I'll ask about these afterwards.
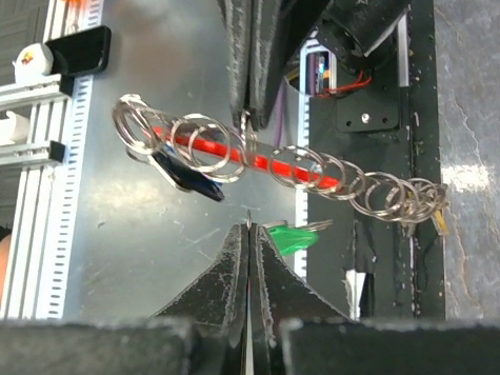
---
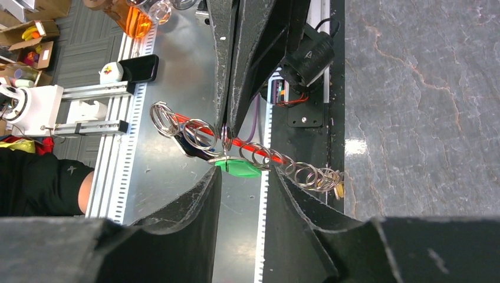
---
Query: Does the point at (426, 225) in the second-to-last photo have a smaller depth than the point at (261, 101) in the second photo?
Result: yes
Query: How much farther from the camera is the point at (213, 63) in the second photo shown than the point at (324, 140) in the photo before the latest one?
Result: 9.4 cm
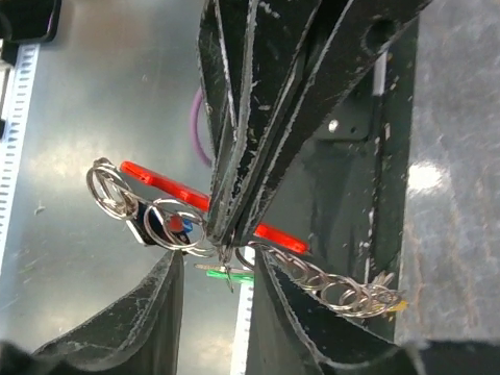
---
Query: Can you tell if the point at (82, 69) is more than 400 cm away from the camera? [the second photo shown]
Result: no
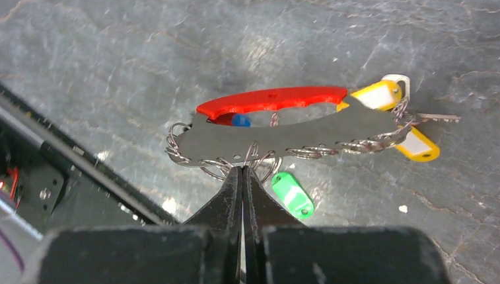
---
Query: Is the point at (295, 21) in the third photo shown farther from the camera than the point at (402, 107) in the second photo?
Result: no
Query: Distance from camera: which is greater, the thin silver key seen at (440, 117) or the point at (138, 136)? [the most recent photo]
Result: the point at (138, 136)
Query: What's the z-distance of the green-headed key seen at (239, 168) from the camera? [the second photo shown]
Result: 17.0 cm
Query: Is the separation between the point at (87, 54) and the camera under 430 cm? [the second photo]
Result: yes
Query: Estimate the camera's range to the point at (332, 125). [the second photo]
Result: 50.3 cm
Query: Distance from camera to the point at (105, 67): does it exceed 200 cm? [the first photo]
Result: no
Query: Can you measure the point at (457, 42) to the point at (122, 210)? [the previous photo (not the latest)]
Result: 41.4 cm
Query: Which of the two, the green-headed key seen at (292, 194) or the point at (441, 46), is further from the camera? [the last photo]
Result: the green-headed key seen at (292, 194)
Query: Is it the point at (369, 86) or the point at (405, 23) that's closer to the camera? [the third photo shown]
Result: the point at (405, 23)
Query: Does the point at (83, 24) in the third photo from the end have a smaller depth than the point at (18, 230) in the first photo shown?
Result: no
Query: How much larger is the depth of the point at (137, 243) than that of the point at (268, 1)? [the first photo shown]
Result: 46.0 cm
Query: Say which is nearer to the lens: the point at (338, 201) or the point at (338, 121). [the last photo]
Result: the point at (338, 121)
